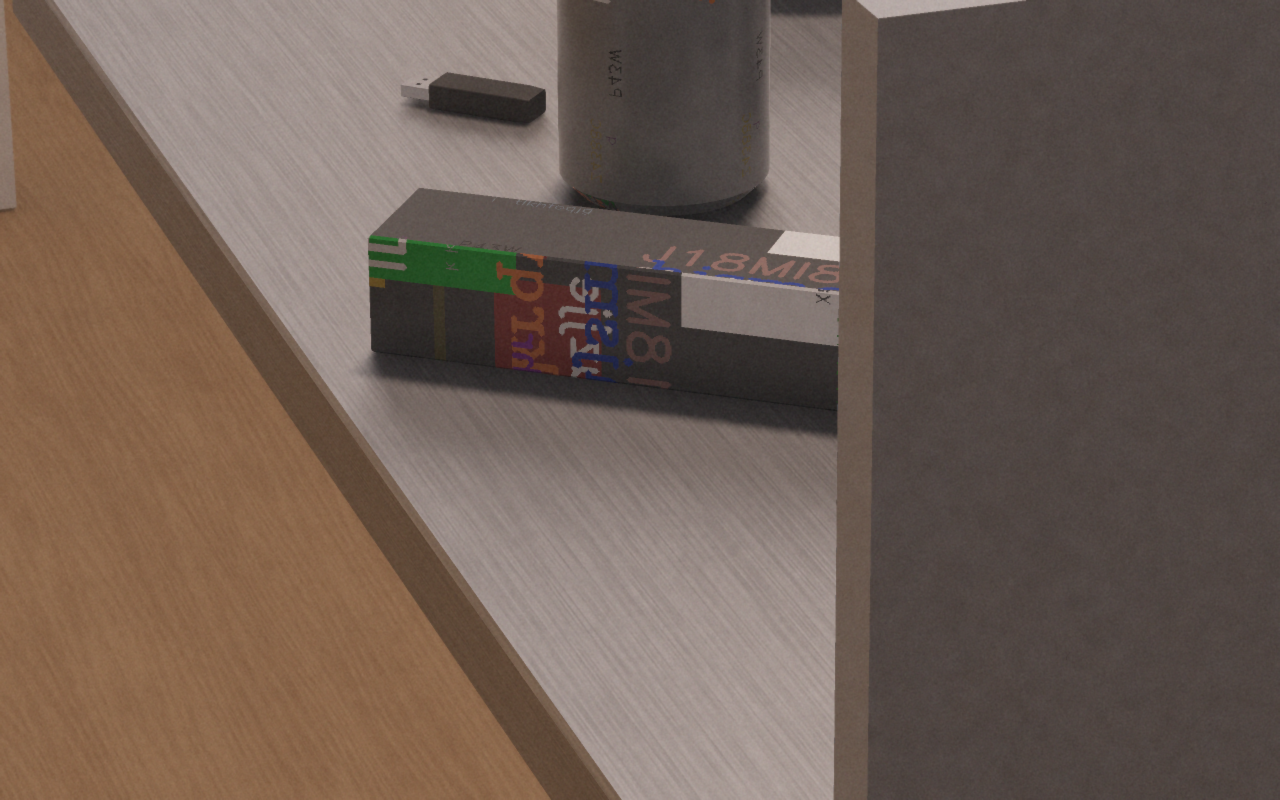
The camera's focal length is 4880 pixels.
Operator: Verify: the spot at pixel (183, 485) has smaller depth from the camera than the plug seen at (478, 96).
Robot: Nope.
Operator: What distance separates the spot at pixel (652, 473) from the camera? I need it in cm. Round it. Write numbers in words.
Robot: One hundred forty-six centimetres.
Operator: Estimate the camera's range to the box seen at (608, 297). I need it in cm. Round it. Write numbers in words.
Robot: One hundred fifty-one centimetres.
Operator: What's the distance between the plug seen at (478, 96) and the spot at pixel (557, 121)? I need it in cm. Round it. Write numbers in words.
Robot: Three centimetres.
Operator: Would you say the spot at pixel (546, 103) is behind the spot at pixel (59, 260), depth-wise, from the camera's view?
Robot: Nope.
